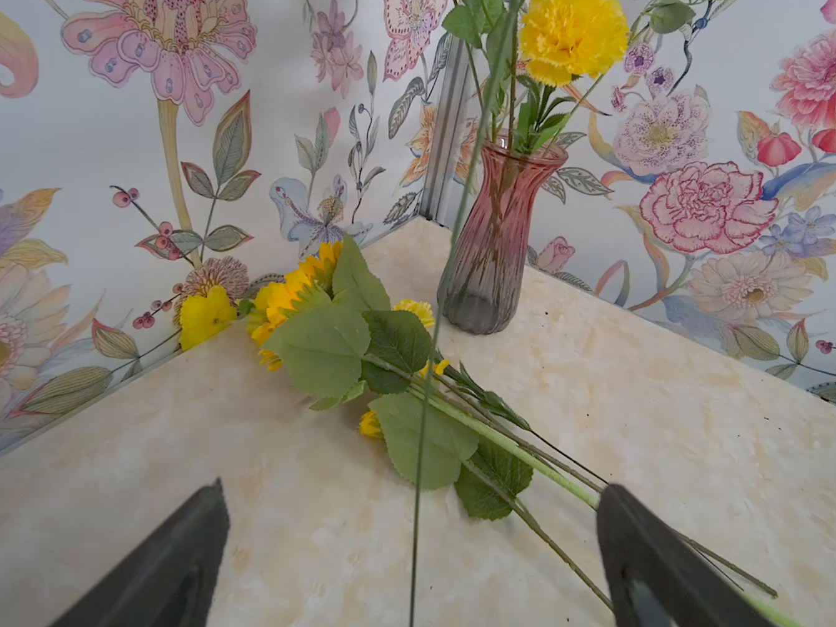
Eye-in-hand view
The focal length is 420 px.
Q: How distant is the yellow pompom located at (x=571, y=27) from the gripper fingertips in millimetres? Answer in JSON.
A: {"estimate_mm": 283}
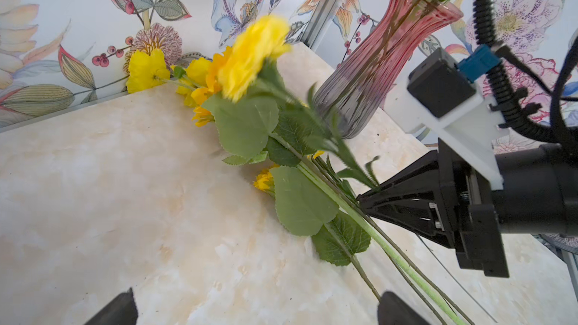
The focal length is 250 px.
Q: How distant is the vase located at (x=386, y=59) from the gripper fingertips in millimetres? Answer in JSON.
A: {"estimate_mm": 365}
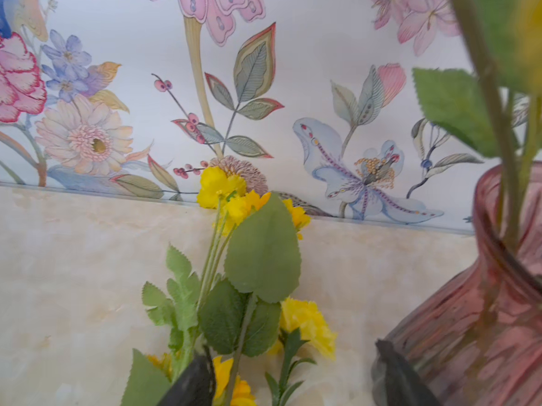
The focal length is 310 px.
Q: How distant is the pink vase located at (x=487, y=356) from the gripper fingertips in millimetres? Answer in JSON.
A: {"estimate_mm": 147}
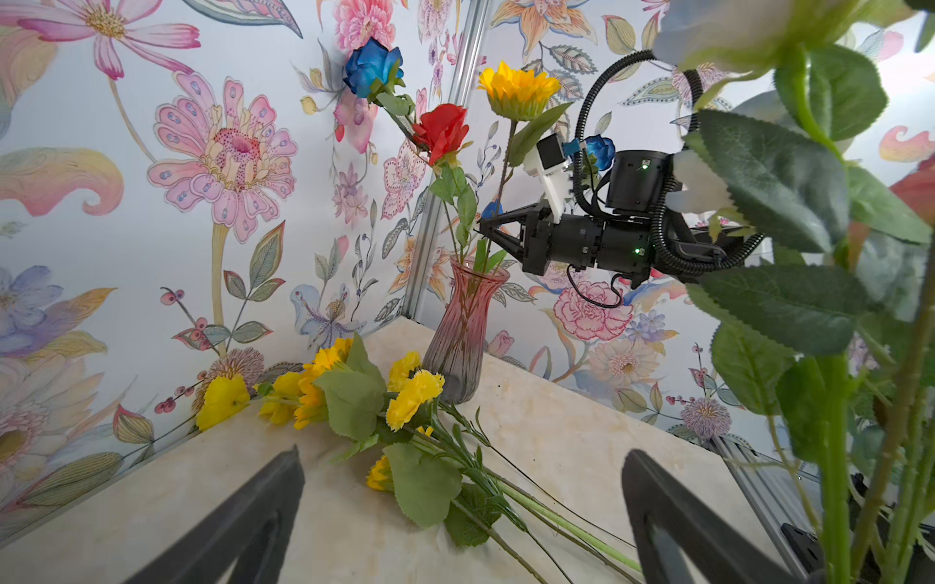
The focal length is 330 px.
Q: How distant is the blue rose located at (x=373, y=65) from the gripper fingertips in millimetres? Answer in JSON.
A: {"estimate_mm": 436}
